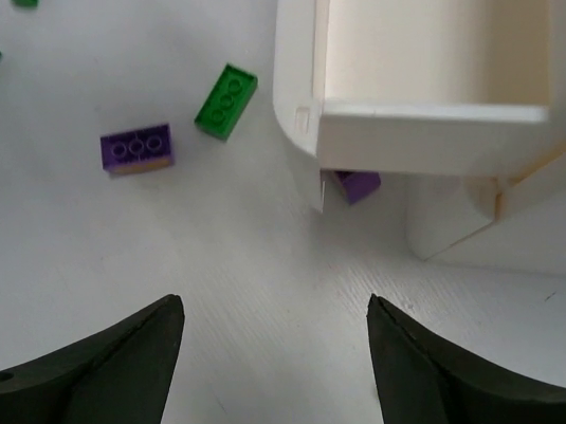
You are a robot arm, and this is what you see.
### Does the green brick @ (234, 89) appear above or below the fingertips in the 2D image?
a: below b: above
b

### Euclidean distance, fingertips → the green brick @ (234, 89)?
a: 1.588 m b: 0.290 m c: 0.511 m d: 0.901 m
b

